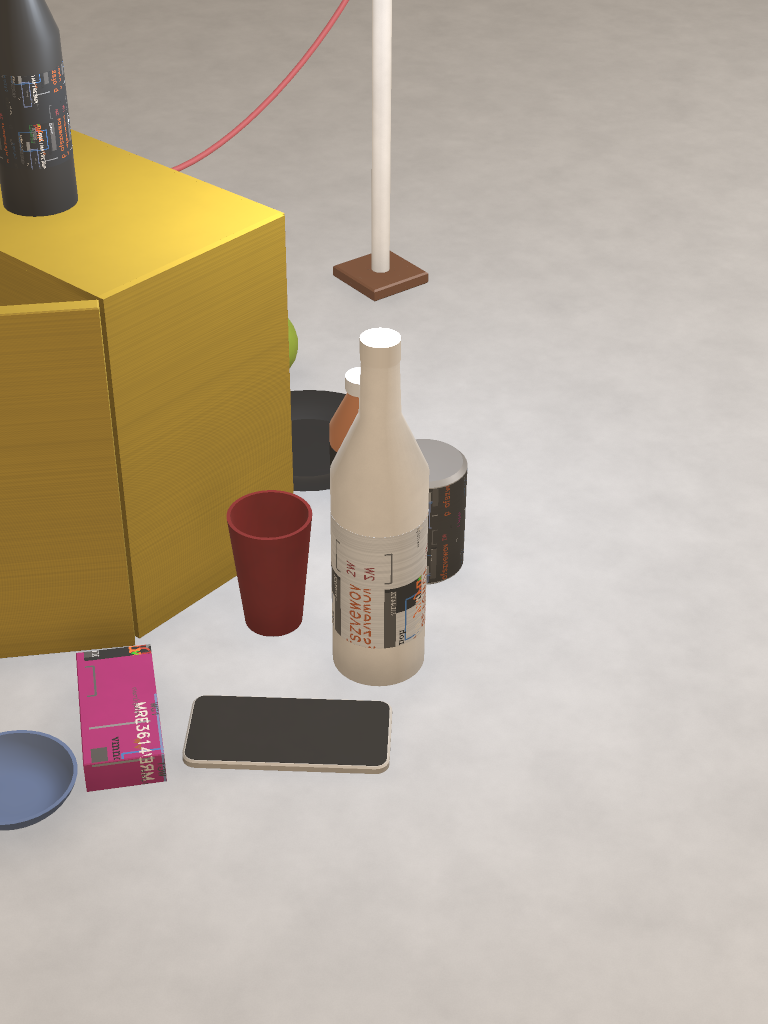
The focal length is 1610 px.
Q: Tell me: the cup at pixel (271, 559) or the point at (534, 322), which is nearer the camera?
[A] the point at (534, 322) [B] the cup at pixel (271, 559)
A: B
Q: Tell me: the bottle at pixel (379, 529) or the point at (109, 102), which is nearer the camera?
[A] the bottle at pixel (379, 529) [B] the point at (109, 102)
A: A
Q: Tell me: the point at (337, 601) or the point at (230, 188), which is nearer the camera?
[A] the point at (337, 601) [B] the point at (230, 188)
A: A
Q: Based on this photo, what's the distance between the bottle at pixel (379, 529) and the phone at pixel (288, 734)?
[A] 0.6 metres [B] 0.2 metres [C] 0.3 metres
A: B
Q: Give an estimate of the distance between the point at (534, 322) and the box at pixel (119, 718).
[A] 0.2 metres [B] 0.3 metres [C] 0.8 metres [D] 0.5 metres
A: C
